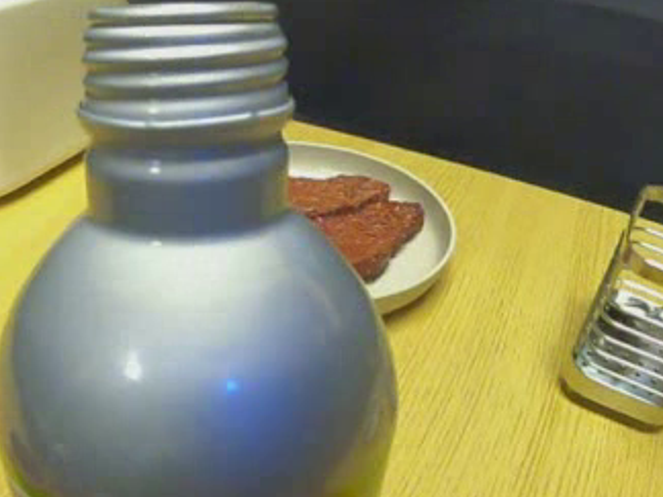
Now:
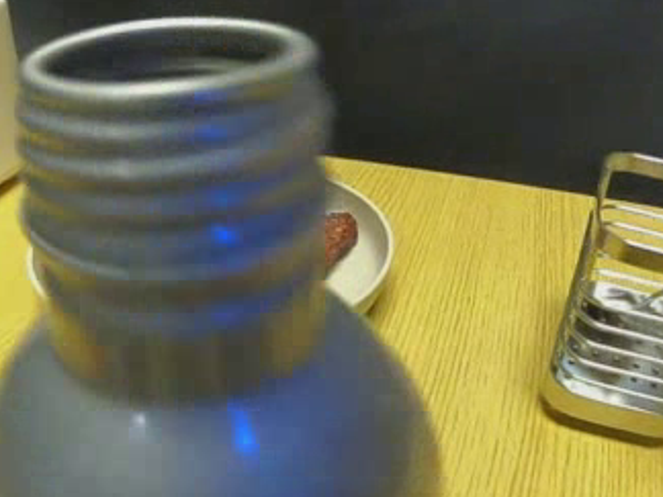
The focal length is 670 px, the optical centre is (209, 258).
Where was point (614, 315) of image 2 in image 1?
[630, 319]
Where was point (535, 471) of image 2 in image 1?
[548, 437]
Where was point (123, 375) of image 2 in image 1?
moved
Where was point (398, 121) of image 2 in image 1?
[467, 125]
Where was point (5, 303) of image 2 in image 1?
hidden
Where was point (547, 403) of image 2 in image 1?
[564, 383]
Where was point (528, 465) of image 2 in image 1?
[544, 431]
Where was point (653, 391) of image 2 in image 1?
[653, 385]
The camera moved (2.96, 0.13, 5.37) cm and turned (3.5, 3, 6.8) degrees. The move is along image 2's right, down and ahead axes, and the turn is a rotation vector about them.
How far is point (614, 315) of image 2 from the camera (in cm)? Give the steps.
Same point in image 1: (630, 319)
Lens distortion: too large to triangulate
Estimated depth: about 20.8 cm
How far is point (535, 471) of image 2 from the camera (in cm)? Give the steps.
Same point in image 1: (548, 437)
Lens distortion: too large to triangulate
Estimated depth: about 19.8 cm
